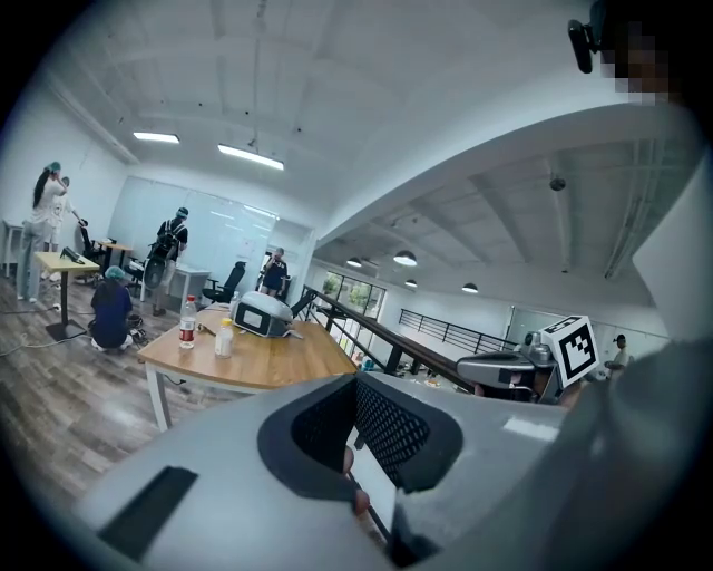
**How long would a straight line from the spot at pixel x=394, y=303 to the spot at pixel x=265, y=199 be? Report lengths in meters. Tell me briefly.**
Looks like 6.82 metres.

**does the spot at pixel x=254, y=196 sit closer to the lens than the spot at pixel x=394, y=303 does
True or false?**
True

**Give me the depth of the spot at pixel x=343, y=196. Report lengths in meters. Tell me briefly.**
Roughly 3.08 metres.

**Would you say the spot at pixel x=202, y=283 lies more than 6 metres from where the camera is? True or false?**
False

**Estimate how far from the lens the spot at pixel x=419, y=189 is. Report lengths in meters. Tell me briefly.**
I'd estimate 1.24 metres.

